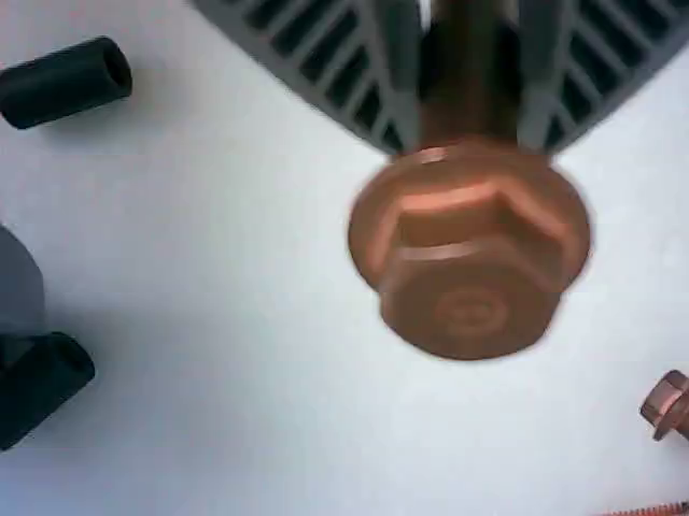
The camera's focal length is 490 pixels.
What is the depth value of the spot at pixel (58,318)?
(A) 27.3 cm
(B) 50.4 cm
(A)

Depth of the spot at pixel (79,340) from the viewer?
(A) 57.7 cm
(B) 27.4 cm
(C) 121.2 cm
(B)

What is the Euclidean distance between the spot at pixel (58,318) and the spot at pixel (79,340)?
1.6 cm

